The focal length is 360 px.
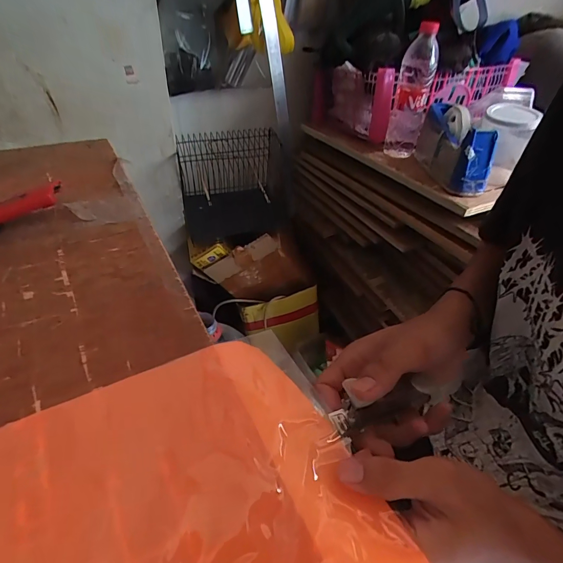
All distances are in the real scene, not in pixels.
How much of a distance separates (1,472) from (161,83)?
2.476 ft

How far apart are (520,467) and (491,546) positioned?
145 mm

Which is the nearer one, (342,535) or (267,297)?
(342,535)

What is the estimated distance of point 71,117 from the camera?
0.672m

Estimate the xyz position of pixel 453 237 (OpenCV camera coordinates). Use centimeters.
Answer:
(29.9, -7.6, 63.6)

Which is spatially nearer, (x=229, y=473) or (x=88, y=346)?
(x=229, y=473)

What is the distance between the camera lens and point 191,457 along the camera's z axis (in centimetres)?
20.5

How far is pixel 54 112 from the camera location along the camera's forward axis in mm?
653

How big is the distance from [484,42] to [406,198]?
0.395 meters

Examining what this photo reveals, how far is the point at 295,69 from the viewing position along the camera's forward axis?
0.806 metres

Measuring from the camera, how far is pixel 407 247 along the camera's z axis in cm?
75.6

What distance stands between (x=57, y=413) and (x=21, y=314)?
0.095 meters

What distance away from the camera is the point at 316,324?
3.631ft

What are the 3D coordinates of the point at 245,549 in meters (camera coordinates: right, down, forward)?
(-0.017, 0.131, 0.179)

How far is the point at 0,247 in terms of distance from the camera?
1.034 feet

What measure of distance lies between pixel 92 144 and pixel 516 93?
2.546 ft

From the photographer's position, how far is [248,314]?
102.1cm

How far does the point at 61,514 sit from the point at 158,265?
0.189m

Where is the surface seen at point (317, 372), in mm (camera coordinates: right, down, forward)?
(98, 247, 990)

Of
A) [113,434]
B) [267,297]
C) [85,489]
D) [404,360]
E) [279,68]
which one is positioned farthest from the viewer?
[267,297]

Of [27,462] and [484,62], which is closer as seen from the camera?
[27,462]

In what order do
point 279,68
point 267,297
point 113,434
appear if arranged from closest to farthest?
point 113,434, point 279,68, point 267,297

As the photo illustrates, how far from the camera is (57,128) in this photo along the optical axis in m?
0.682
